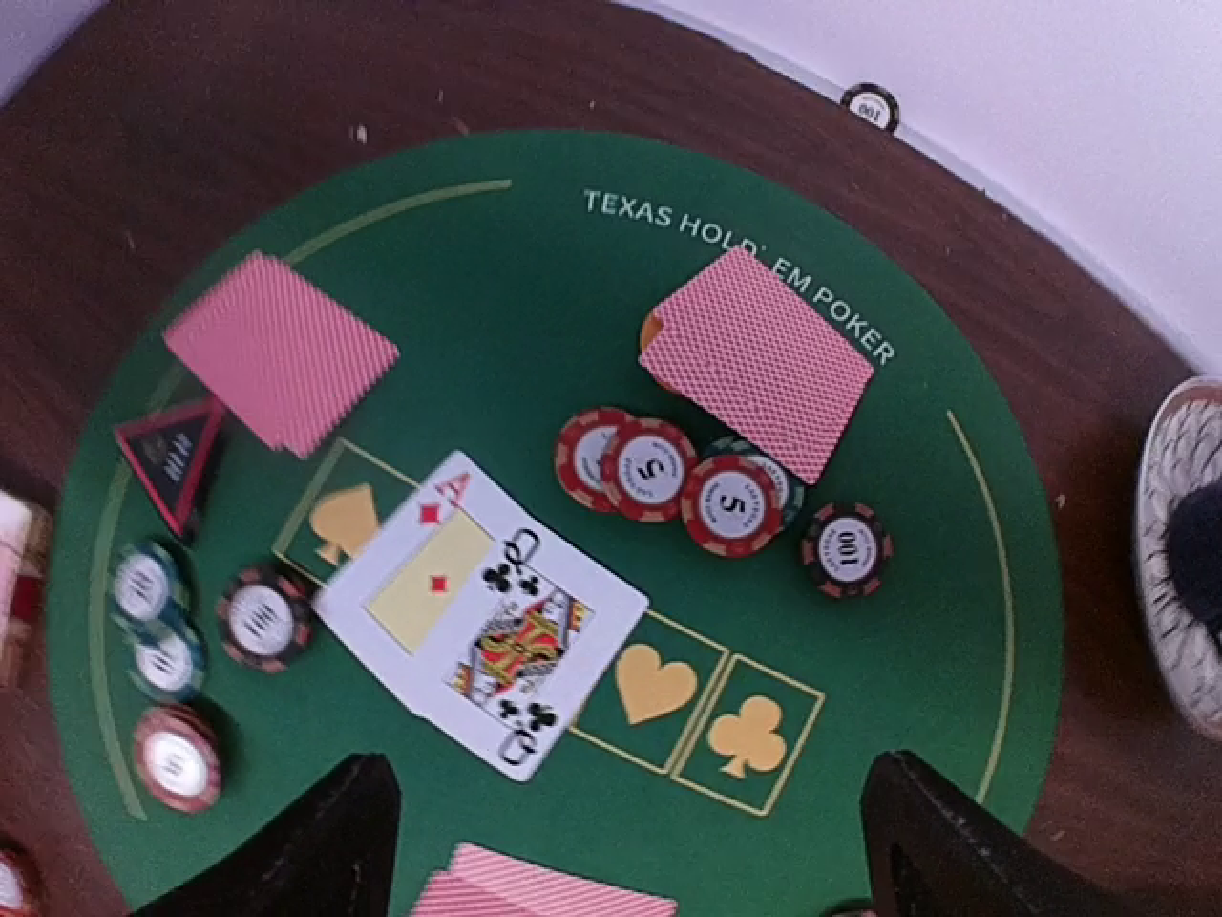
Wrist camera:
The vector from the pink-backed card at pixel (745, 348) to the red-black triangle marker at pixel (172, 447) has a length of 25.2 centimeters.
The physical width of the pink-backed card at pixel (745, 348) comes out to 9.4 centimeters.
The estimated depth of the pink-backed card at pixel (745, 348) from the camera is 27.2 centimeters.
